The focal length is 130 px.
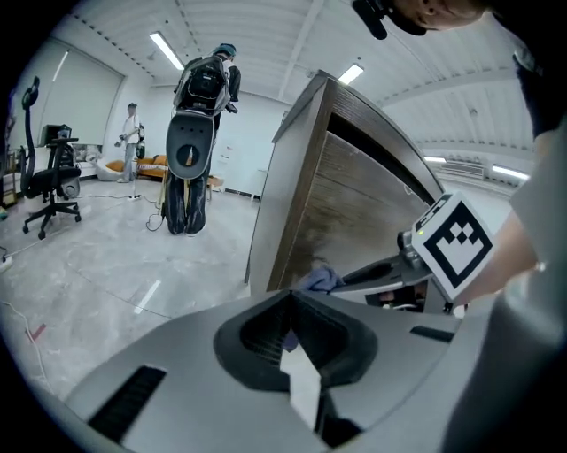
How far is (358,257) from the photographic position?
0.869 feet

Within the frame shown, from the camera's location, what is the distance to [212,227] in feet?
4.016

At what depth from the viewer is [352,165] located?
17.9cm

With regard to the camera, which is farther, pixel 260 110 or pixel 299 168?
pixel 260 110

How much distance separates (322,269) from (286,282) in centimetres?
8.1

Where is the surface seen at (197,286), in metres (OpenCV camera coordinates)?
(-0.462, 0.308, 0.585)

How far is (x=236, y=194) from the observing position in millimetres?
3191

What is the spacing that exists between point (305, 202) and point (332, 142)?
9.2 cm

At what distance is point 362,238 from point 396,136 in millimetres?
209

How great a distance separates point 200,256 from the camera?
0.802 metres

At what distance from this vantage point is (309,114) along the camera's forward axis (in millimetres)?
163

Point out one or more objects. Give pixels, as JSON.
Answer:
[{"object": "black office chair", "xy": [51, 180]}, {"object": "dark hanging machine", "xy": [190, 133]}]

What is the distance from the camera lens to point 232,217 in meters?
1.648

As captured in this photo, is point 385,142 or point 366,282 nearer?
point 366,282

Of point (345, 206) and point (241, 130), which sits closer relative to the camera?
point (345, 206)

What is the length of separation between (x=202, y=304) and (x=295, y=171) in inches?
26.65

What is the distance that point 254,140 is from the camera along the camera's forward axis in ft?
9.820

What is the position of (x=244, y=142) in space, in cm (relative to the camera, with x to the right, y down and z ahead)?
(-103.1, -210.8, 293.5)
